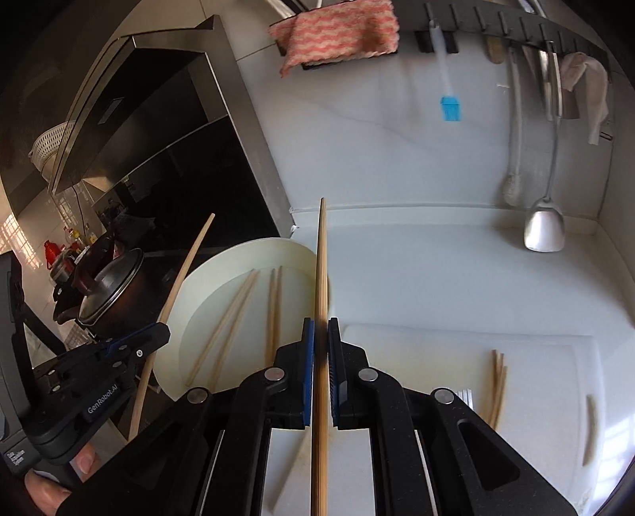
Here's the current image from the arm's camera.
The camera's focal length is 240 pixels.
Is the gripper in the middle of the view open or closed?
Nearly closed, around a chopstick
Is it more than 83 centimetres from the camera to the spot at (172, 249)? Return a boolean.
False
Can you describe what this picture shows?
A black gripper holds a wooden chopstick over a white kitchen counter with a plate, more chopsticks and a cutting board, while utensils hang from a rail on the wall and a pot sits to the left.
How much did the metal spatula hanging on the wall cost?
I can't tell its price from the photo.
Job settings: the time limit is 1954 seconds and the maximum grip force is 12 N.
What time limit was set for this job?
The time limit is 1954 seconds.
